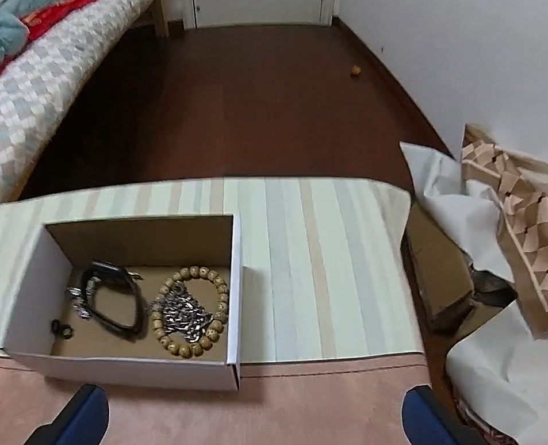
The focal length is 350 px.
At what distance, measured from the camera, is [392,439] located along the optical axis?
22.8cm

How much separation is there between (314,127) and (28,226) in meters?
1.075

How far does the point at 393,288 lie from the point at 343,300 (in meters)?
0.053

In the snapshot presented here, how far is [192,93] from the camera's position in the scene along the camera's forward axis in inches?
56.21

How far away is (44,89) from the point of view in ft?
1.961

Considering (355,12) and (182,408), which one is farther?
(355,12)

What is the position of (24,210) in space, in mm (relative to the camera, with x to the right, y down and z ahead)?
(-316, -29, 373)

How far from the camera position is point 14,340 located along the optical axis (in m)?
0.208

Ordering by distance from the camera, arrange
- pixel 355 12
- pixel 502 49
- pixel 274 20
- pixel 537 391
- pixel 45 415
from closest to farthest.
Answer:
pixel 45 415
pixel 537 391
pixel 502 49
pixel 355 12
pixel 274 20

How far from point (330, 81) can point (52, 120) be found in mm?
1259

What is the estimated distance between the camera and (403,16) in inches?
49.32

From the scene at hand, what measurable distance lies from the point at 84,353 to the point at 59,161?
114.2 centimetres

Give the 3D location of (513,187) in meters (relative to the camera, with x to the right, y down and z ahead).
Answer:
(0.564, -0.109, 0.701)

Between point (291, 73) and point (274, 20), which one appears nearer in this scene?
point (291, 73)

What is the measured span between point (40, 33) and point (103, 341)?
1.054m

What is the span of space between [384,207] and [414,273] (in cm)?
53.0

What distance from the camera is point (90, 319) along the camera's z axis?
284 millimetres

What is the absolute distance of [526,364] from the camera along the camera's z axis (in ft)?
1.712

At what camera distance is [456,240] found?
0.674 metres

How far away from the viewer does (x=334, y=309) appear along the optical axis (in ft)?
0.993

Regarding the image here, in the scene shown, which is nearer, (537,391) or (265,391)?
(265,391)

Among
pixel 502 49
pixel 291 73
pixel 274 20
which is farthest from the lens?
pixel 274 20

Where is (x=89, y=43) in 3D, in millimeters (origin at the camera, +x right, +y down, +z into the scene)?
(-501, -535, 816)
